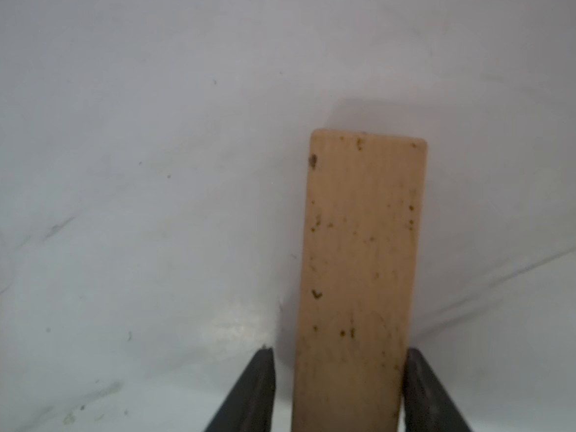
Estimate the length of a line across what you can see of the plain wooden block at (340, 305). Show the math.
True size ≈ 2.6 cm
Opposite edges: (300, 301), (410, 312)
Size in the image = √((410 − 300)² + (312 − 301)²) = 111 px
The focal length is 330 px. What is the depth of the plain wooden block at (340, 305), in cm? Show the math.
Distance from the camera = focal length × true size ÷ size in the image = 330 × 2.6 ÷ 111 = 7.7 cm
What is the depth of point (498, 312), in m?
0.10
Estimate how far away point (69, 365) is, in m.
0.10
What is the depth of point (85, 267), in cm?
10.1
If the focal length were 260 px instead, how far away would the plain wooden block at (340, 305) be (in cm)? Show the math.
Distance from the camera = focal length × true size ÷ size in the image = 260 × 2.6 ÷ 111 = 6.1 cm
